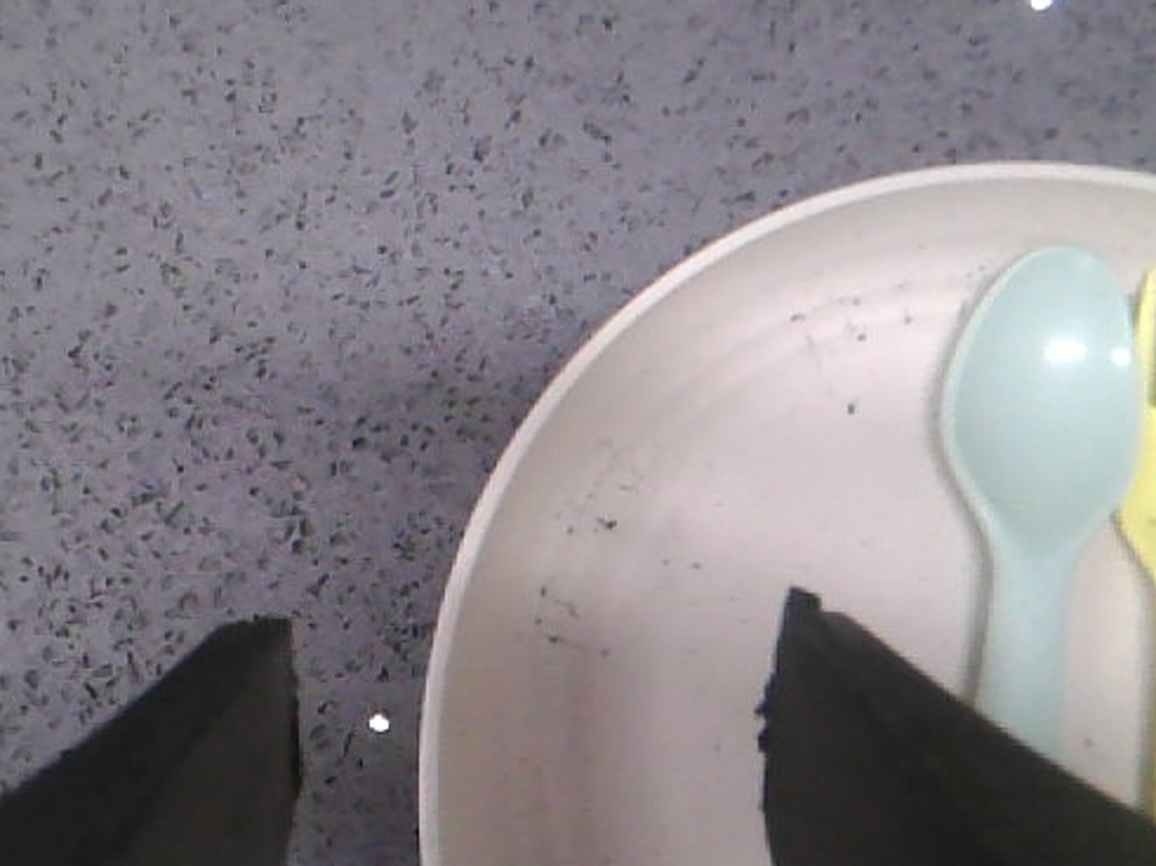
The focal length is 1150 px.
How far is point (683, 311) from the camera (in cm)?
19.9
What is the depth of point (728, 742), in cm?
19.9
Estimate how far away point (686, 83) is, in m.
0.232
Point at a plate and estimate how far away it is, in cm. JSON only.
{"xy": [735, 450], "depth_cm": 21.1}
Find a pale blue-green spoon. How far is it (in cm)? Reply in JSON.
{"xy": [1044, 380], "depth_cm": 20.3}
